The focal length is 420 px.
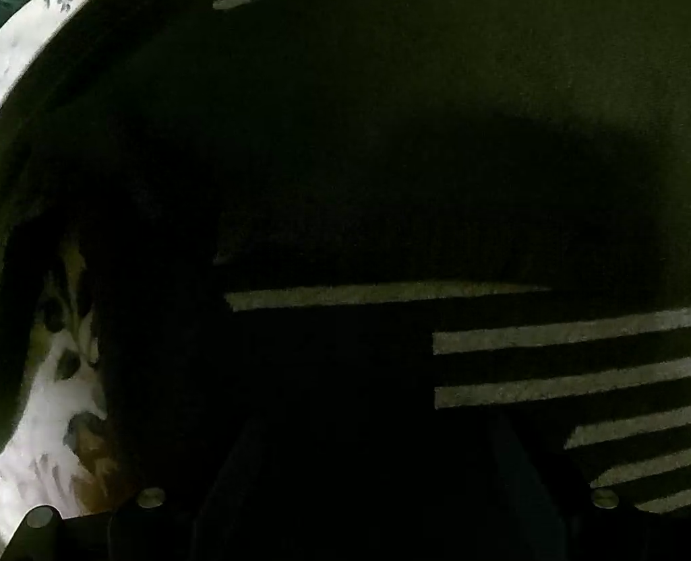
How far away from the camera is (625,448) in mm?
114

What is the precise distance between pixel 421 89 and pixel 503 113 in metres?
0.03

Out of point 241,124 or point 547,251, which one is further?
point 241,124

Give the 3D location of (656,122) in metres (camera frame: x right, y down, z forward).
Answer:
(0.119, -0.064, 0.119)

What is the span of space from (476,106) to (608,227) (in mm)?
65

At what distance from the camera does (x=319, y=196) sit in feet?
0.49

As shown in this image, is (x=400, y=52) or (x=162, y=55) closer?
(x=400, y=52)

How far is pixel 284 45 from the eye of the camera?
0.16 m

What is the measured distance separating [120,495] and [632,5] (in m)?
0.34

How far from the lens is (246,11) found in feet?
0.54

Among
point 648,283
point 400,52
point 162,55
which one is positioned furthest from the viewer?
point 162,55

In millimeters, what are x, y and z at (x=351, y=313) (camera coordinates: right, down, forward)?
(2, 11, 143)

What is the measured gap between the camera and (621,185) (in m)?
0.12

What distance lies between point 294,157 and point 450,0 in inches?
3.78

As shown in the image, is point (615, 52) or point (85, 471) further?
point (85, 471)

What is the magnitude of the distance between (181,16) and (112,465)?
0.758 feet

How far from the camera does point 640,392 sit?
0.12 m

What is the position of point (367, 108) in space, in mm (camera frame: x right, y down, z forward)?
(7, -65, 147)

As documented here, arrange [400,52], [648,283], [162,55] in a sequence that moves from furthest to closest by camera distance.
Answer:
[162,55], [400,52], [648,283]

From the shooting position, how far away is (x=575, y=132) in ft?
0.42

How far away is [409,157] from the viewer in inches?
5.57

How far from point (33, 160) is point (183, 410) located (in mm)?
183

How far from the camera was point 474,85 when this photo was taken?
0.452 feet
